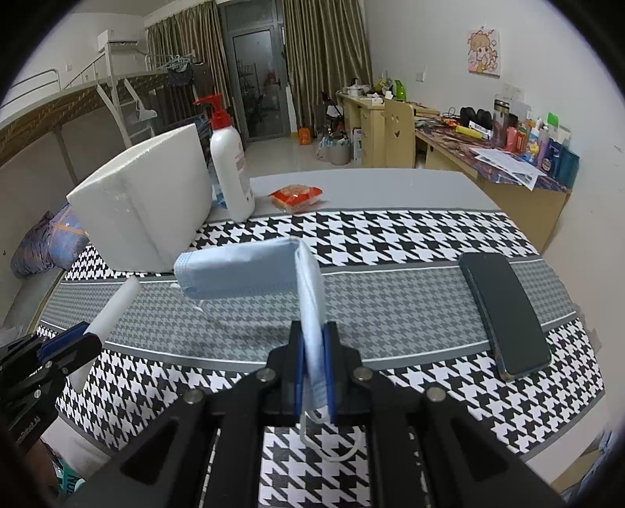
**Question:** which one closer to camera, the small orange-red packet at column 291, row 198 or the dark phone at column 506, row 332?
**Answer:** The dark phone.

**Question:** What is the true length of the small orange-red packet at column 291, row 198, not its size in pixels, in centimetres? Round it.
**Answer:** 7 cm.

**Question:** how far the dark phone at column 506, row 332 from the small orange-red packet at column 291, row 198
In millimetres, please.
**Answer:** 331 mm.

